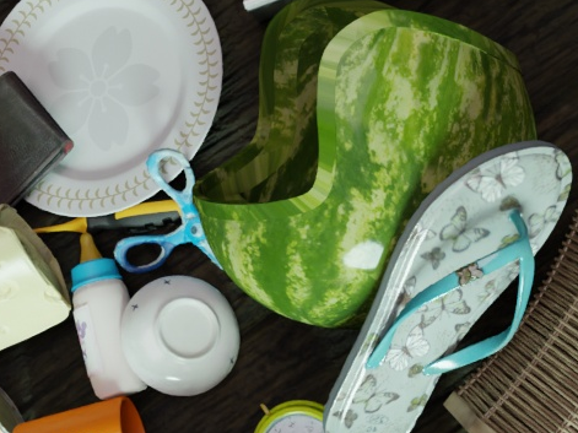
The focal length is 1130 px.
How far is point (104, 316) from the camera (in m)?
0.95
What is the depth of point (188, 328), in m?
0.93
